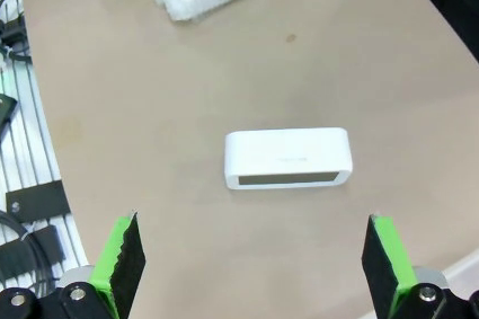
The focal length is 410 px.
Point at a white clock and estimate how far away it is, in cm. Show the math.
Location: (287, 158)
Edges: (224, 161), (350, 156)
Apparent size = √((350 - 224)² + (161 - 156)²) = 126 px
Physical size ≈ 13.2 cm
Depth = focal length · physical size / apparent size = 410 · 13.2 / 126 = 43.0 cm
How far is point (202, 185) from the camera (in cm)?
48.0
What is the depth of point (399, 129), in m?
0.498
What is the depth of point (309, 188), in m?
0.472
